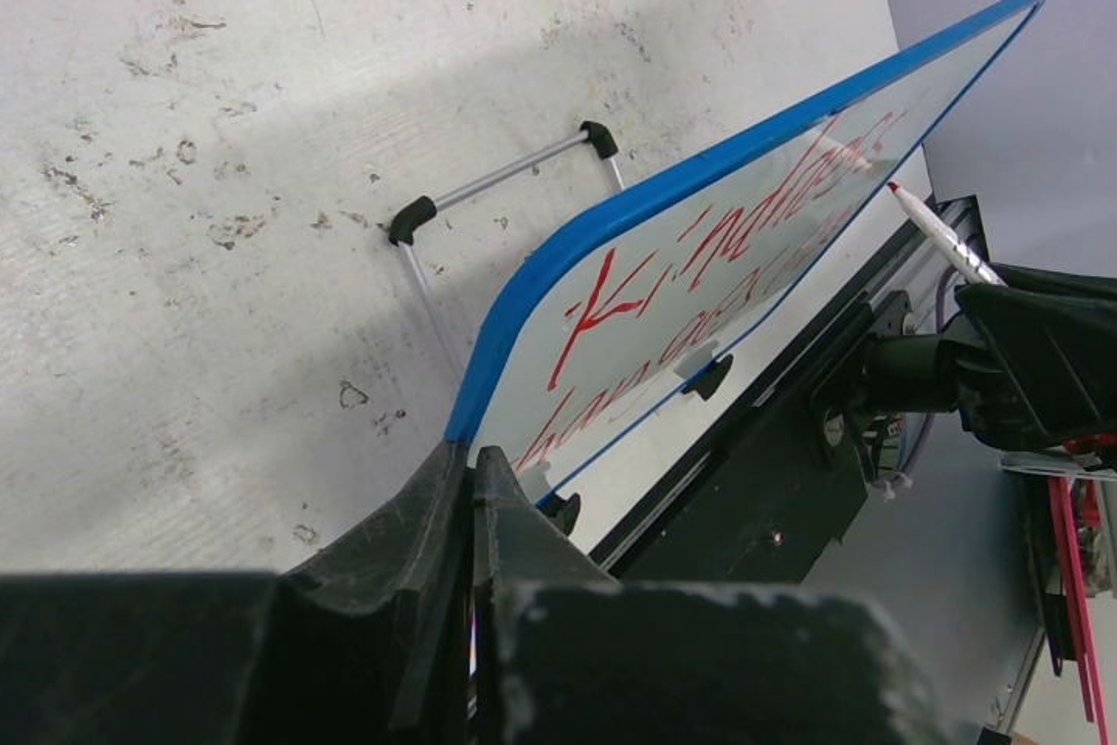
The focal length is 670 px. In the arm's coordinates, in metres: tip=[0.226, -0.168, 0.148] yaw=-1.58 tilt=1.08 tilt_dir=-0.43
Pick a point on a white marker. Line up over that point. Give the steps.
White marker: at (976, 272)
Where the gripper would land: (263, 436)
Error right in the image ≈ 0.287 m
Error up in the image ≈ 0.080 m
Image right, in the arm's axes = (cos(yaw), sin(yaw)) = (cos(-1.58), sin(-1.58)) = (-0.009, -1.000)
Image up, in the arm's axes = (-sin(yaw), cos(yaw)) = (1.000, -0.009)
Move = error right × image right + error up × image up = 0.287 × (-0.009, -1.000) + 0.080 × (1.000, -0.009) = (0.077, -0.288) m
New position = tip + move = (0.226, -0.168) + (0.077, -0.288) = (0.303, -0.456) m
Distance to move = √(0.077² + (-0.288)²) = 0.298 m
Lined up to begin with (within 0.02 m)? 0.298 ≥ 0.02, so no
